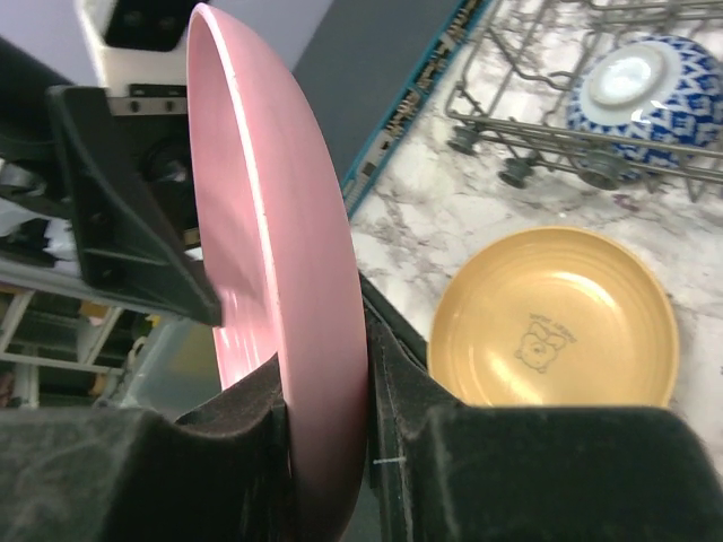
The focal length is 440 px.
What's the depth of the point at column 158, row 199 in this frame? Roughly is fine. Use a full sentence. Answer: The depth of the point at column 158, row 199 is 25 cm.
In this picture, how far from the camera is the point at column 49, row 326? Roughly is fine. Use a full sentence. Answer: The point at column 49, row 326 lies at roughly 246 cm from the camera.
The point at column 93, row 395 — depth? Roughly is fine. Use a full sentence. Answer: From the lens, the point at column 93, row 395 is about 263 cm away.
Distance of the point at column 284, row 89 from the lens? Roughly is fine. Use a full sentence. Answer: The camera is separated from the point at column 284, row 89 by 10 cm.
